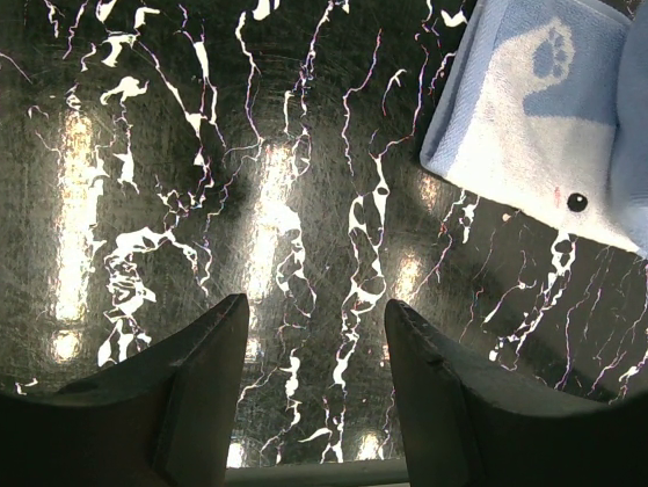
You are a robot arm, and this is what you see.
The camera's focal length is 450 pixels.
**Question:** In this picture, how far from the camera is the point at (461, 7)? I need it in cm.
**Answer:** 26 centimeters.

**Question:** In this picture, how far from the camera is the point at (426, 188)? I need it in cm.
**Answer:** 29 centimeters.

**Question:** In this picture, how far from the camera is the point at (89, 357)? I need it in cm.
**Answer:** 25 centimeters.

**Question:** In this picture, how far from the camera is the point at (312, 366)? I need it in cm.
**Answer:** 30 centimeters.

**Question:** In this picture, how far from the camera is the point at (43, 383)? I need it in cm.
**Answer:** 25 centimeters.

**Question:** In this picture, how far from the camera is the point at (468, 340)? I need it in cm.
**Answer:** 33 centimeters.

